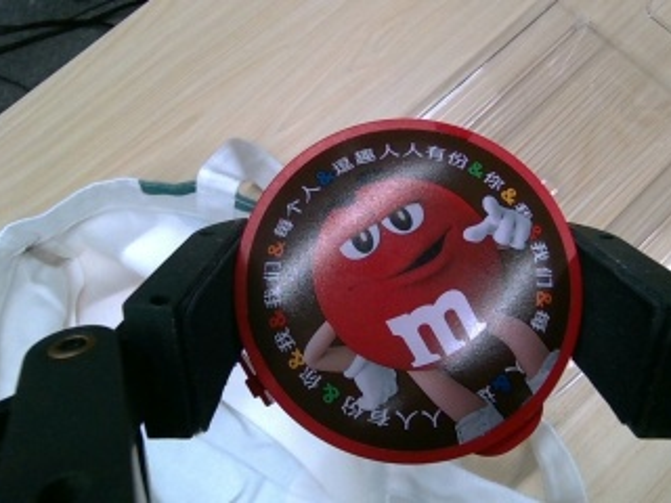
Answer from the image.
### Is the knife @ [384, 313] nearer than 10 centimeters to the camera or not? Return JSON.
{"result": null}

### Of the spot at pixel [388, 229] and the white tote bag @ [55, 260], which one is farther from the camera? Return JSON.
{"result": "white tote bag @ [55, 260]"}

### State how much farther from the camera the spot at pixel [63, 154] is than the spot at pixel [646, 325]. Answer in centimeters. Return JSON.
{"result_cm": 30.4}

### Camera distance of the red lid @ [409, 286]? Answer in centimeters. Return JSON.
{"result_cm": 8.0}

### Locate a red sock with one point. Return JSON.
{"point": null}

